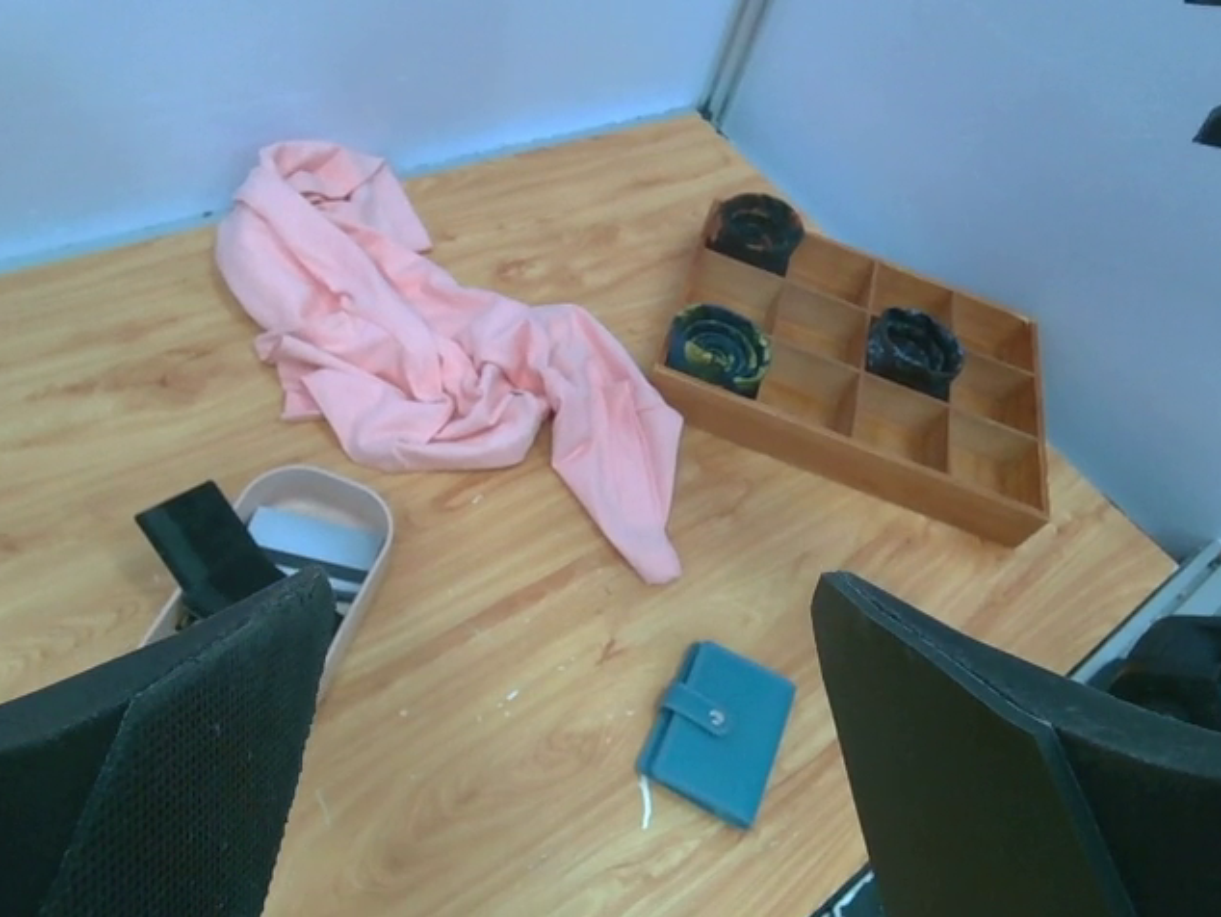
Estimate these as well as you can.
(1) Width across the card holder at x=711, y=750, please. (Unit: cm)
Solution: approx. 8.0 centimeters
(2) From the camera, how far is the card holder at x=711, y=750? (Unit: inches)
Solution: approx. 21.0 inches
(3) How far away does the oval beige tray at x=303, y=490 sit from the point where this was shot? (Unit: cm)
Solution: approx. 57.5 centimeters
